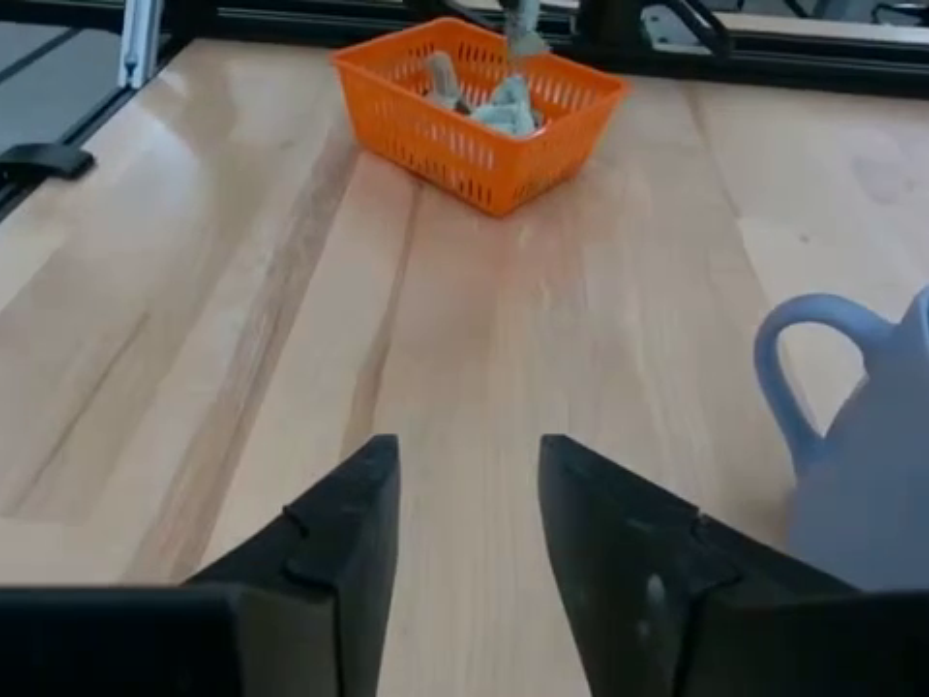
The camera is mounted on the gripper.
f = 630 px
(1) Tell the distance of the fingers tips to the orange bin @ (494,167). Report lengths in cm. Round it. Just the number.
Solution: 26
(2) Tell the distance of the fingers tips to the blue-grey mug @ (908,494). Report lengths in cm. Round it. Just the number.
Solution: 14
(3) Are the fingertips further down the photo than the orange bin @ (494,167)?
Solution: yes
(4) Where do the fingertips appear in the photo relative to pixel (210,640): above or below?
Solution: above
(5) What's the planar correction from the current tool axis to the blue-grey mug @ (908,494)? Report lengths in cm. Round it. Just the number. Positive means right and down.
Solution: 12, 4
